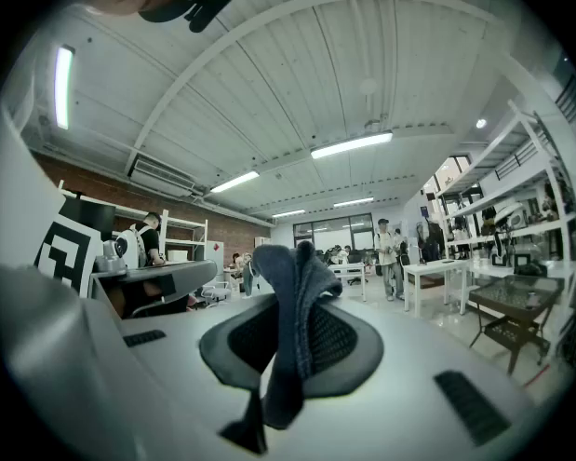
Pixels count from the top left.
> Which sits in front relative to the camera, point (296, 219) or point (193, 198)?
point (193, 198)
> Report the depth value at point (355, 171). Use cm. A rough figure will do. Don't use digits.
two hundred ninety-six centimetres
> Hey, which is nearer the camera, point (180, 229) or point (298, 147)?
point (298, 147)
